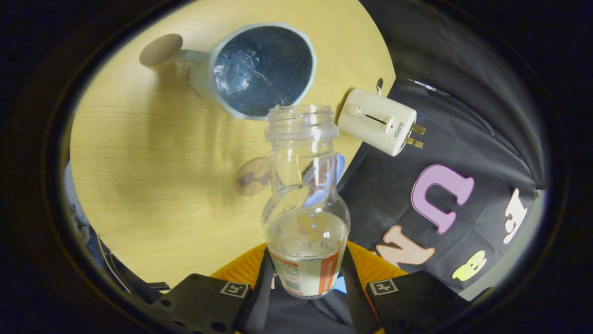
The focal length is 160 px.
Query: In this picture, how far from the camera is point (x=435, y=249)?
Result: 0.483 m from the camera.
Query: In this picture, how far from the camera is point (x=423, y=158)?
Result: 0.621 m from the camera.
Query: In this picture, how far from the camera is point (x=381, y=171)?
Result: 0.743 m from the camera.
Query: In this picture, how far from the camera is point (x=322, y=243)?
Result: 0.089 m from the camera.
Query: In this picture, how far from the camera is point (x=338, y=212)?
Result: 0.098 m from the camera.
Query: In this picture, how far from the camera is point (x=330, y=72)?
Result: 0.286 m from the camera.
